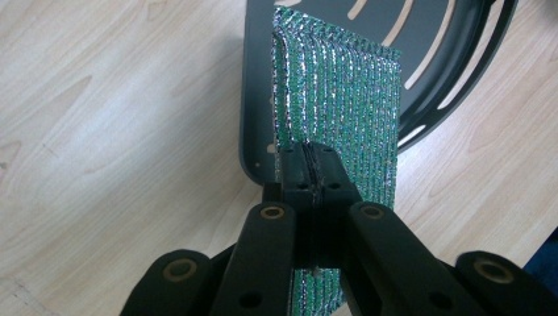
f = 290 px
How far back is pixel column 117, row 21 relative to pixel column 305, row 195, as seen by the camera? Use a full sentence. The distance from the camera to pixel column 117, row 21 exceeds that to pixel column 305, row 195 by 14.3 cm.
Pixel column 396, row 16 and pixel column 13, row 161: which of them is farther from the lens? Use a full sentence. Comparing pixel column 396, row 16 with pixel column 13, row 161, the object at greater depth is pixel column 396, row 16.
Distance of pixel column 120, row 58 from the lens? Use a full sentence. In camera coordinates, pixel column 120, row 58 has a depth of 22.7 cm.
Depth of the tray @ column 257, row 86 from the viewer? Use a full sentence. The photo places the tray @ column 257, row 86 at a depth of 23.9 cm.
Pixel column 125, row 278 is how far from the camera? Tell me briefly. Pixel column 125, row 278 sits 23.1 cm from the camera.
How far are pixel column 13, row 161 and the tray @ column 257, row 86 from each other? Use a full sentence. The estimated distance from the tray @ column 257, row 86 to pixel column 13, row 161 is 19.7 cm.
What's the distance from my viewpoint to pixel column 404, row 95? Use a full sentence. Pixel column 404, row 95 has a depth from the camera of 25.8 cm.
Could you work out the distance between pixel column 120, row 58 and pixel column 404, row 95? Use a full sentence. A straight line from pixel column 120, row 58 to pixel column 404, row 95 would be 24.3 cm long.
